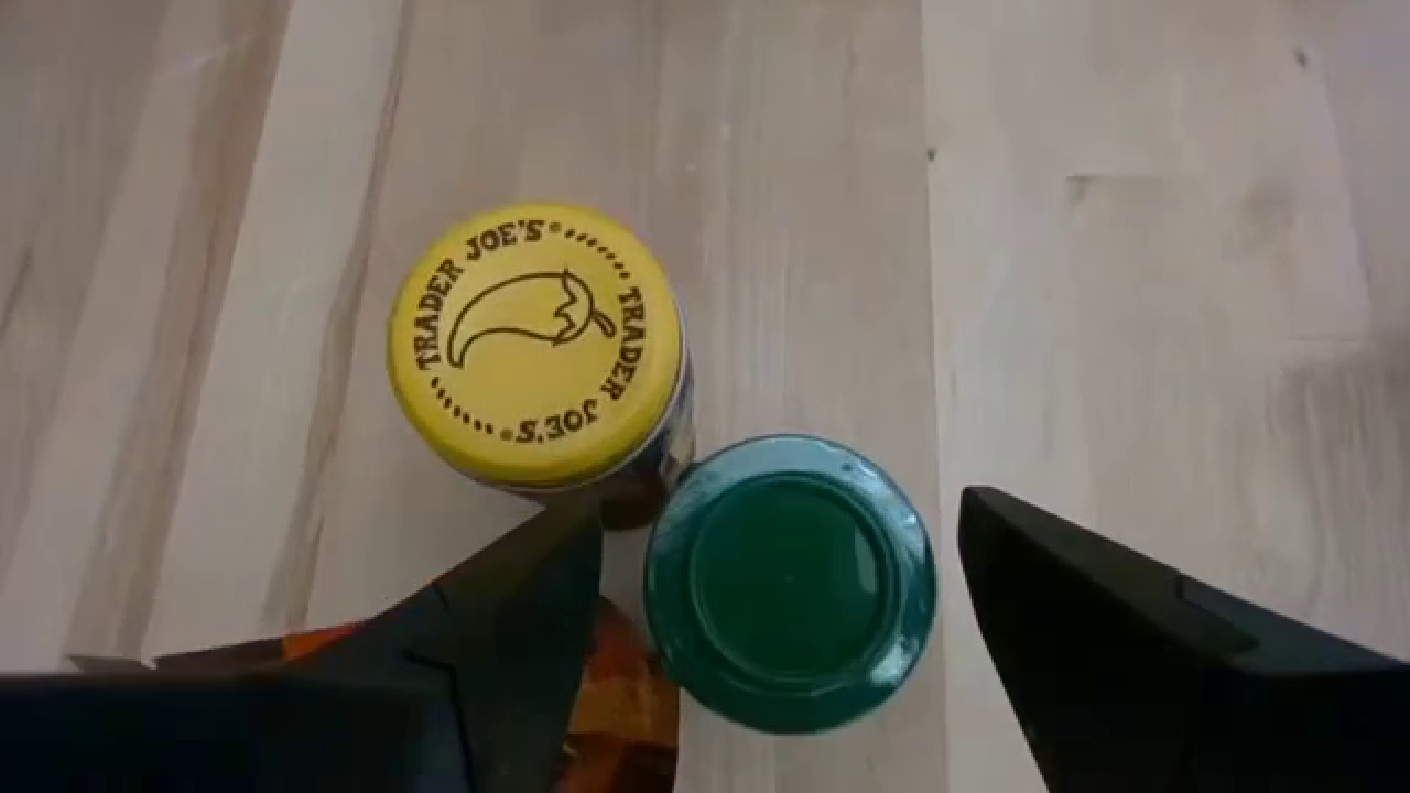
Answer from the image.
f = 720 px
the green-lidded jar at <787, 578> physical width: 44 millimetres
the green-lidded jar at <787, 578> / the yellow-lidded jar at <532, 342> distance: 55 millimetres
